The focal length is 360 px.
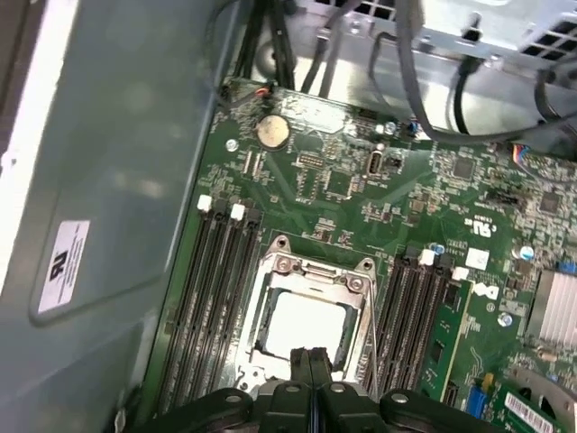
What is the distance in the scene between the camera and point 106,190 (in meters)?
0.13

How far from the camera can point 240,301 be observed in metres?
0.23

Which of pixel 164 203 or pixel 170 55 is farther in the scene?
pixel 164 203

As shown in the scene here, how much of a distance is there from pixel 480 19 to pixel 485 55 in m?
0.02

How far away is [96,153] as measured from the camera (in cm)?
12.0

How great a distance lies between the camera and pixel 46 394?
0.13 m

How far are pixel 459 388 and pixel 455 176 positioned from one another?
13.4cm

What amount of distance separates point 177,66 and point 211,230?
9.8 centimetres

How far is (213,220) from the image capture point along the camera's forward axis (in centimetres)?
22.3

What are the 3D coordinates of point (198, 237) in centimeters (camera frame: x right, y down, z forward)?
(-5.5, 1.1, 22.2)

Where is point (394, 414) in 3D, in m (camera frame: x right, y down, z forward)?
(0.030, 0.054, 0.099)

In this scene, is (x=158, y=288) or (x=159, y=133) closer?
(x=159, y=133)

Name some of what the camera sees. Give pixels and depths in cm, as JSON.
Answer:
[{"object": "motherboard", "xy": [361, 193], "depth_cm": 22.7}, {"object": "coin cell battery", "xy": [272, 133], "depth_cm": 22.2}]

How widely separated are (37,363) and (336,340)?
0.15m

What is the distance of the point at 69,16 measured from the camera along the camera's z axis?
0.08 metres

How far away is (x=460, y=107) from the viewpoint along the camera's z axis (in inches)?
9.07

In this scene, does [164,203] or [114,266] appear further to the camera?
[164,203]

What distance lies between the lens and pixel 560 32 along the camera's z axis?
205 millimetres
